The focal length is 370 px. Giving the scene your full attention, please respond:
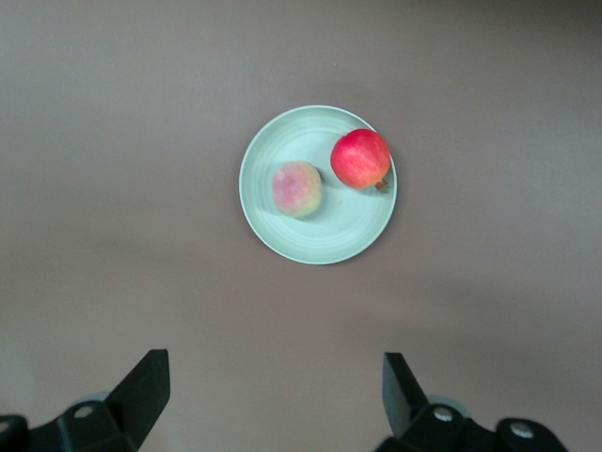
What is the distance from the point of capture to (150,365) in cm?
13.3

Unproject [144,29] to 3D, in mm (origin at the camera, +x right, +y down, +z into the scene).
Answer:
(-243, -302, 551)

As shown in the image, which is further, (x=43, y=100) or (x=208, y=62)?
(x=43, y=100)

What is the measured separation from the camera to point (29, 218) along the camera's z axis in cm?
62.1

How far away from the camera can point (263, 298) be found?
1.897ft

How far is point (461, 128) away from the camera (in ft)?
1.66

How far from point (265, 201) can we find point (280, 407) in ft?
1.11

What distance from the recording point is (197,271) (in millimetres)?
589

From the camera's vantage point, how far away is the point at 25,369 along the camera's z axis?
66.2cm

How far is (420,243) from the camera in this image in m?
0.53

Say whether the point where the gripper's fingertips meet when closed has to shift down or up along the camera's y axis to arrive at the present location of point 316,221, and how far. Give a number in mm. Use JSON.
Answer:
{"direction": "up", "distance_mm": 68}

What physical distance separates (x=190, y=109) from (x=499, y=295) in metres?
0.54

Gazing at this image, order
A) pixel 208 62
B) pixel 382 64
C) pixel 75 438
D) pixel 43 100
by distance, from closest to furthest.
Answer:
pixel 75 438 → pixel 382 64 → pixel 208 62 → pixel 43 100

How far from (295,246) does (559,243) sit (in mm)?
373

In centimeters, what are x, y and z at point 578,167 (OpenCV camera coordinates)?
(37.5, -8.2, 49.1)

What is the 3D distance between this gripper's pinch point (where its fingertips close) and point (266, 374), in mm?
468

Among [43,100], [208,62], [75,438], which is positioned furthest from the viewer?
[43,100]

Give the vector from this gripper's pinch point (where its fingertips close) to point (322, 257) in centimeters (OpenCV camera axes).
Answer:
(3.9, -1.5, 37.6)

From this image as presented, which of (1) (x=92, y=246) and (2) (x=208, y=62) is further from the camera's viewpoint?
(1) (x=92, y=246)

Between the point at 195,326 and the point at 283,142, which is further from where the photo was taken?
the point at 195,326

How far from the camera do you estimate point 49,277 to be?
0.63 metres

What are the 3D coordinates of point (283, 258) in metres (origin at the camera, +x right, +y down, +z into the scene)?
(-0.031, 0.048, 0.566)

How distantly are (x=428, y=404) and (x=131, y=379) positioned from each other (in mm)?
99

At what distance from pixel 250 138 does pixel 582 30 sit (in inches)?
18.36

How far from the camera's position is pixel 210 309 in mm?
594

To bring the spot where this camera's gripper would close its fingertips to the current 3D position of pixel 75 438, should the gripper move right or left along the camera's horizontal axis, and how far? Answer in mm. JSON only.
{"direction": "left", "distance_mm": 49}

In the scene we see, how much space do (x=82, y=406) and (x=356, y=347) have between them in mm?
498
